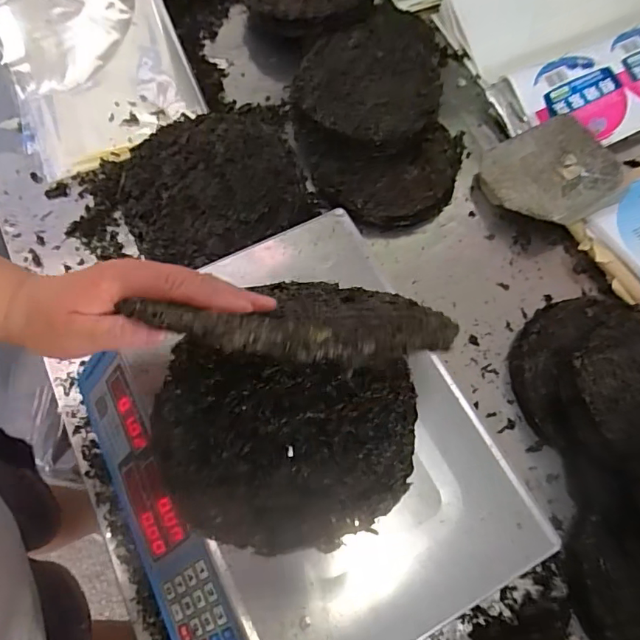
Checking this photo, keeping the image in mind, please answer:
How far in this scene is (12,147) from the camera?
2.402ft

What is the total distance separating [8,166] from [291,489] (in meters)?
0.654

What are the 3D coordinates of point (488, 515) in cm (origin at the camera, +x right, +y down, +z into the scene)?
(12.4, 14.4, 34.4)

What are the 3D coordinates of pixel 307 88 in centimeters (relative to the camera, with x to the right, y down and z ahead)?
(-1.6, -30.6, 66.9)

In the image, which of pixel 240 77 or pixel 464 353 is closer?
pixel 464 353

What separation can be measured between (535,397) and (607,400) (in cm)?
7.4

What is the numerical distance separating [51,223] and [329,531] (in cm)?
56.3

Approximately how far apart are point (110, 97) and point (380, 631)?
0.754 m

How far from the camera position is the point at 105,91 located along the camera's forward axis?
2.418ft

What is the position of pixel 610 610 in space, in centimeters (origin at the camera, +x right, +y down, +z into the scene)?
(27.8, 27.8, 43.8)

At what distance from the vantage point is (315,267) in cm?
42.2

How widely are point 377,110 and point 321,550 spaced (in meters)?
0.538

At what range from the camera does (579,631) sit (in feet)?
1.539

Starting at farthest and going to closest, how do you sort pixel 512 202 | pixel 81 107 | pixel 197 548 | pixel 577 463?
pixel 81 107
pixel 512 202
pixel 577 463
pixel 197 548

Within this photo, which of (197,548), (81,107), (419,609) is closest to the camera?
(419,609)

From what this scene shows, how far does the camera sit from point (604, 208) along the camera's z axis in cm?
61.6

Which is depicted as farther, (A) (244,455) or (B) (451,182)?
(B) (451,182)

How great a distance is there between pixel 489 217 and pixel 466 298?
0.134 m

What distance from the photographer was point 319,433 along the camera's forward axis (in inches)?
13.96

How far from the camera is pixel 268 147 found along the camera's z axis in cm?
57.6

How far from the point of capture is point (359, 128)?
2.082ft

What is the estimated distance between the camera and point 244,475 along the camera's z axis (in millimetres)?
341
